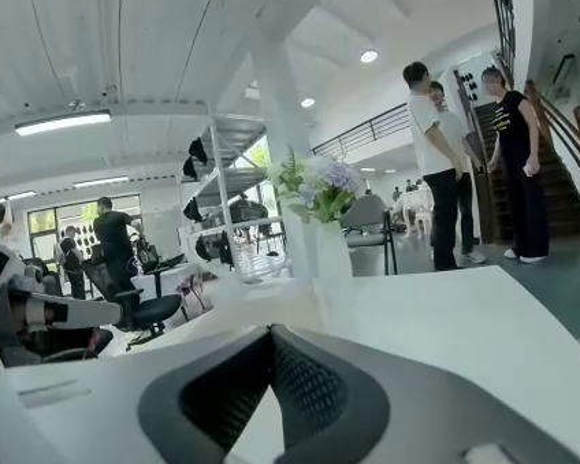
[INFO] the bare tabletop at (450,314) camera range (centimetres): 34
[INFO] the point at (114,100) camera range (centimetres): 179
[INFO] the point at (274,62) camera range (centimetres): 143
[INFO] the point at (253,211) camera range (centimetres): 198
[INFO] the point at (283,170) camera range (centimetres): 43
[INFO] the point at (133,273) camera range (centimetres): 171
